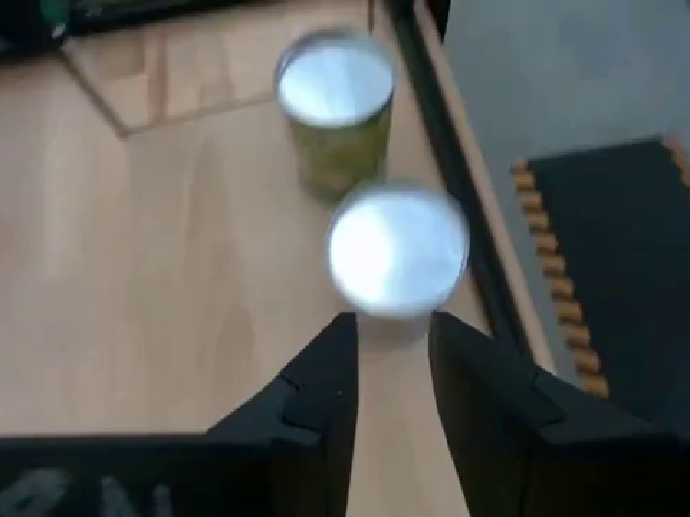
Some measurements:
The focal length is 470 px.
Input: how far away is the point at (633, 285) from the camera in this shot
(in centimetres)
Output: about 108 cm
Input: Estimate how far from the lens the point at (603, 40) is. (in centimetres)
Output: about 133 cm
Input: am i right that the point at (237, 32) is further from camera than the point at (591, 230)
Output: no
